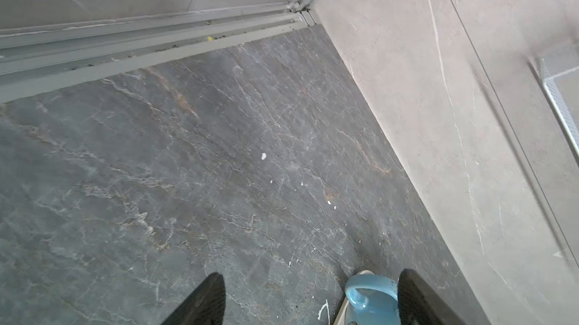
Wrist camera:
Question: In a 180-degree rotated copy of this photo, is the gripper to the left of the blue butterfly mug seen at (372, 317)?
Answer: no

Question: Suppose the gripper grabbed at its current spot and missed the handle seen at (369, 281); from the camera's view, was the handle seen at (369, 281) to the right or left of the miss?
Answer: right

